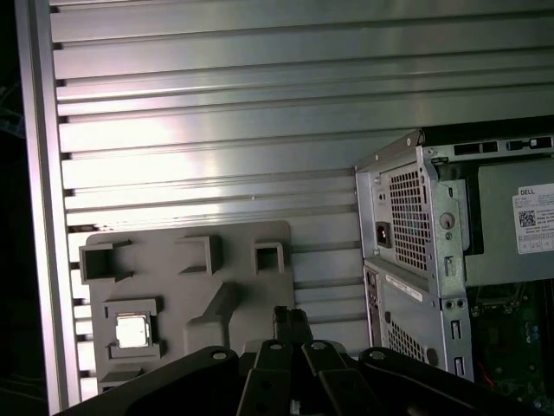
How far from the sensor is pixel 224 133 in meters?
0.371

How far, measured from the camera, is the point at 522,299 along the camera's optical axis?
359mm

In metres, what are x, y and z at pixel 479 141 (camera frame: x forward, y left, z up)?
(0.205, -0.123, 0.044)

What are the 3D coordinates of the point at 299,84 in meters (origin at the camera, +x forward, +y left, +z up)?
(0.371, -0.026, 0.141)

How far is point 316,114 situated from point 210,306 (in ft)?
0.746

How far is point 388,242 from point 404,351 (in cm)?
9.6

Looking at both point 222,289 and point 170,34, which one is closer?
point 222,289

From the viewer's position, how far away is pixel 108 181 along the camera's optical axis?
372 millimetres

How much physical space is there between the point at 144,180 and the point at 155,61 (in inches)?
5.10

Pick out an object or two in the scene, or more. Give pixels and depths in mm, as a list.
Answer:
- grey fixture plate (217, 261): 354 mm
- cpu (132, 331): 353 mm

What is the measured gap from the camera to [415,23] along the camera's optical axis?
0.369 meters

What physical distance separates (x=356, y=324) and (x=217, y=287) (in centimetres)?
15.6

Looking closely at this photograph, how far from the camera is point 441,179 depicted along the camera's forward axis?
0.202m

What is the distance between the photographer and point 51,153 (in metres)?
0.370

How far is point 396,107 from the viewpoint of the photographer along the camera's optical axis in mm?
371

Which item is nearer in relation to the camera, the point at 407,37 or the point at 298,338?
the point at 298,338

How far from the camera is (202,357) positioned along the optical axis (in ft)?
0.347

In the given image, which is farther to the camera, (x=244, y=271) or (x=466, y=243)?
(x=244, y=271)
